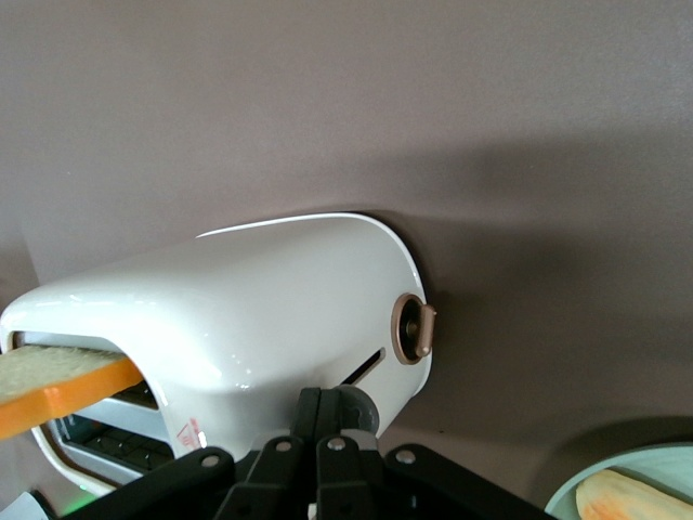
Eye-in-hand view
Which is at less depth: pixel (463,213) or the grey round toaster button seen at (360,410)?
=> The grey round toaster button seen at (360,410).
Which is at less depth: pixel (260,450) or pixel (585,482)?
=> Pixel (260,450).
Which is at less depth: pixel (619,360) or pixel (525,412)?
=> Pixel (619,360).
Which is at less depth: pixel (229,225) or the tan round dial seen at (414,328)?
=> The tan round dial seen at (414,328).
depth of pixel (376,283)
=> 22.0 centimetres.
